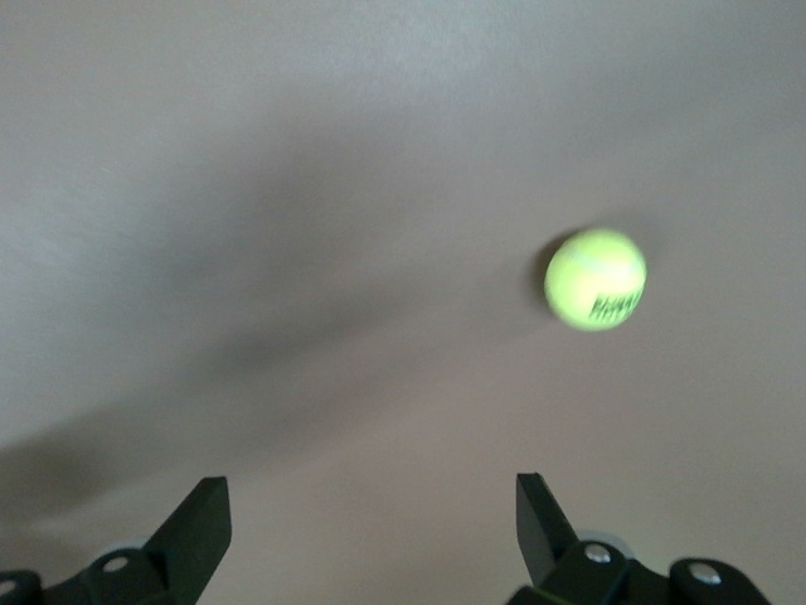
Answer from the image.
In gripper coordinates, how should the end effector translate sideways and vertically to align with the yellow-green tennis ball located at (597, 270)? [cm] 14.0 centimetres right; 6.3 centimetres up
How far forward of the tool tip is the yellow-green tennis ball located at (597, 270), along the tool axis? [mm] About 168 millimetres
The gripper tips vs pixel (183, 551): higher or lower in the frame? Higher
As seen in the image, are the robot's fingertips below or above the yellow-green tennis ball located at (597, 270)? Below
